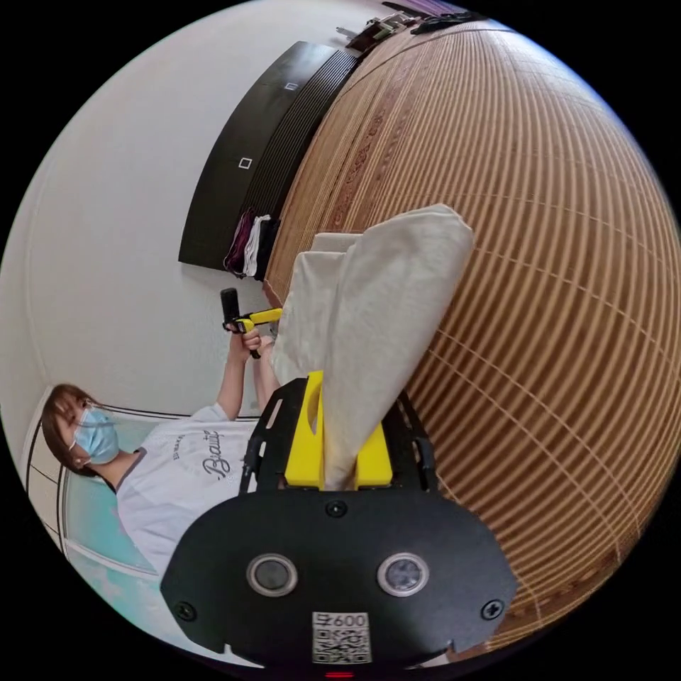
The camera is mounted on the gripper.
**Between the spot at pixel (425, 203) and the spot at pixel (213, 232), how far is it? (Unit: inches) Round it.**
68 inches

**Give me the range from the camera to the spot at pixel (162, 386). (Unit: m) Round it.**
1.88 metres

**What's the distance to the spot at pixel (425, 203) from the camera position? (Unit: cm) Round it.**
17 centimetres

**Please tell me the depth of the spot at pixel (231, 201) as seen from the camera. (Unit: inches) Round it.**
46 inches

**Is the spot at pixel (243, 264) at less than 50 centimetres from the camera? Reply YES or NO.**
NO

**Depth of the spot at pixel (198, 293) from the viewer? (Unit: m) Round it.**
1.53 metres

